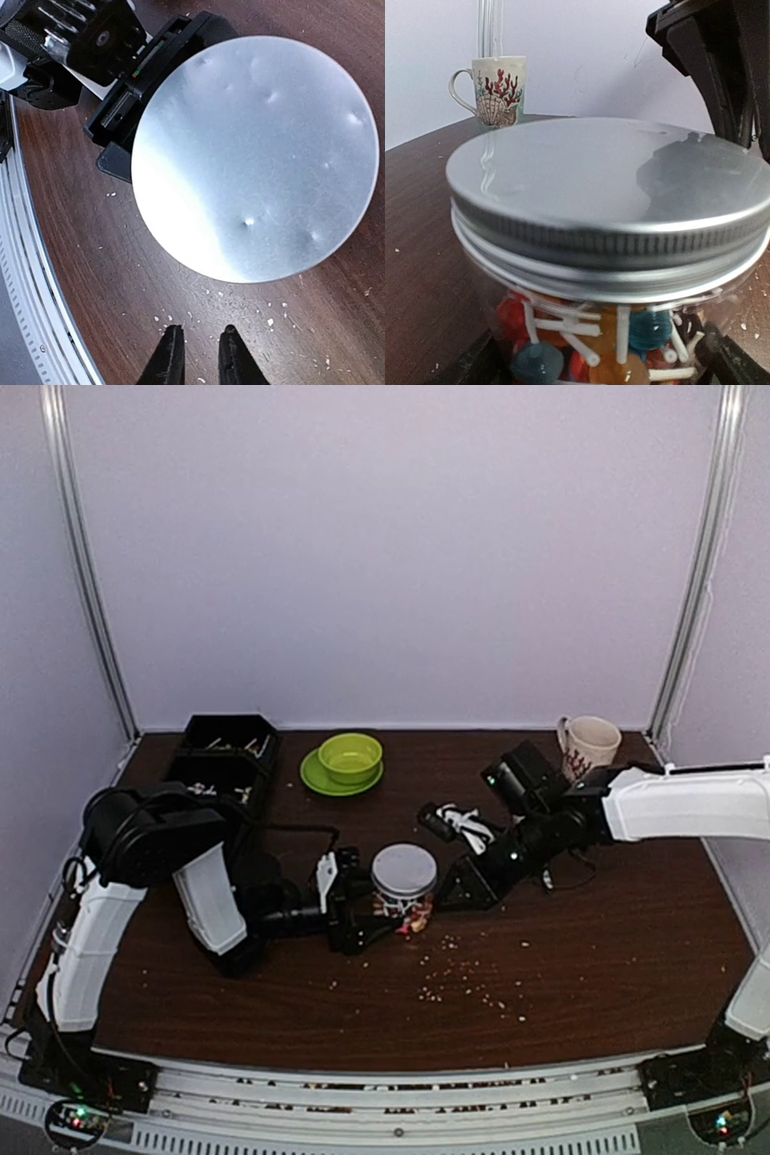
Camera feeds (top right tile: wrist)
(1) How far are you from the silver lid near x=610, y=181? Measure from the fingertips. Tell me briefly.
Solution: My estimate: 6.9 cm.
